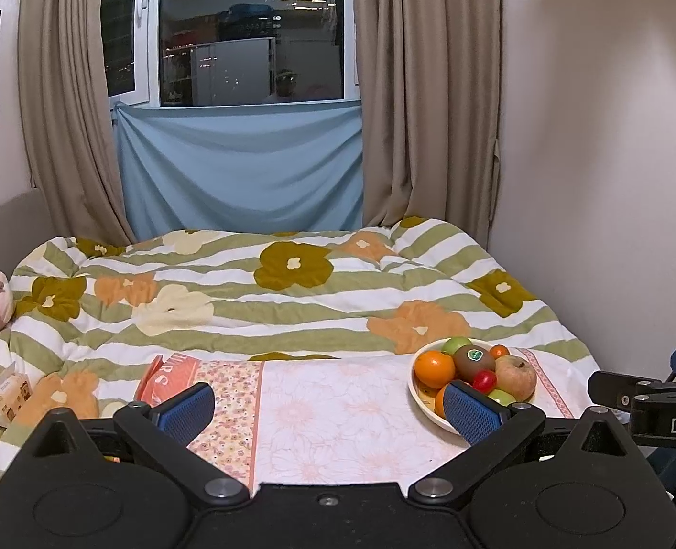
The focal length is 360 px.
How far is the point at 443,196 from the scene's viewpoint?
151.1 centimetres

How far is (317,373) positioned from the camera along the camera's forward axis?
52.9 centimetres

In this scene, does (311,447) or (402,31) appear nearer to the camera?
(311,447)

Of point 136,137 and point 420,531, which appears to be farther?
point 136,137

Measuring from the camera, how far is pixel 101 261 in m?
1.190

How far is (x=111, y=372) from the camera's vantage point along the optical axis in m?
0.764

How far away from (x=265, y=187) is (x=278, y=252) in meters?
0.538

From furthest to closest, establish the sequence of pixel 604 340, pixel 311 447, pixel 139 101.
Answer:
pixel 139 101
pixel 604 340
pixel 311 447

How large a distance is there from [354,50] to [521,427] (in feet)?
5.558

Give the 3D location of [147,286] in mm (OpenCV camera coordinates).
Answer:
(-616, 29, 1046)

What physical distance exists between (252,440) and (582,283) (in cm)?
117.8

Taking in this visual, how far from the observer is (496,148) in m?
1.457

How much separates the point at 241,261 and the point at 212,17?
1.188 metres

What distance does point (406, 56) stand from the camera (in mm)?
1190

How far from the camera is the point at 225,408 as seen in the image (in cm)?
45.8

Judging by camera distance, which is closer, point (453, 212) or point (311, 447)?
point (311, 447)

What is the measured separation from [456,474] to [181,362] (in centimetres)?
56.3

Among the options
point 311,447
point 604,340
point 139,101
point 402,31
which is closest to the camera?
point 311,447

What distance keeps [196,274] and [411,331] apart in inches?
28.46

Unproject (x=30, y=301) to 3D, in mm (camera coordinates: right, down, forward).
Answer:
(-999, 61, 841)

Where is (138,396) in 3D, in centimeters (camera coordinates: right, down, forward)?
(-27.5, 16.4, 41.7)

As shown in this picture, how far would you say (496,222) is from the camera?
62.43 inches

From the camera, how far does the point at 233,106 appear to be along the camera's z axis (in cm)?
143.4
